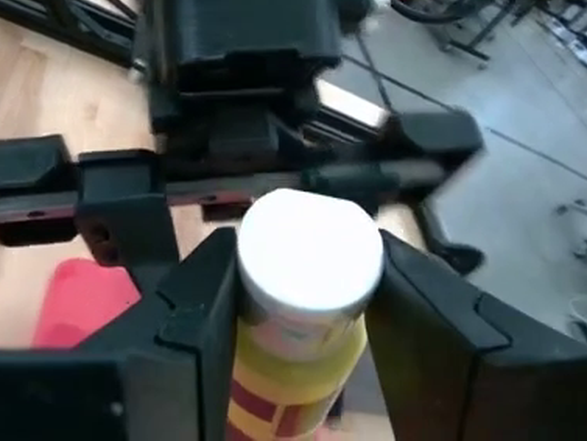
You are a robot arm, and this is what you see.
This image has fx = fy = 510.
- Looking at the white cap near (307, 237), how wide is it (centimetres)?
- 2.4 centimetres
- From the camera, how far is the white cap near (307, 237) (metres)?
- 0.092 metres
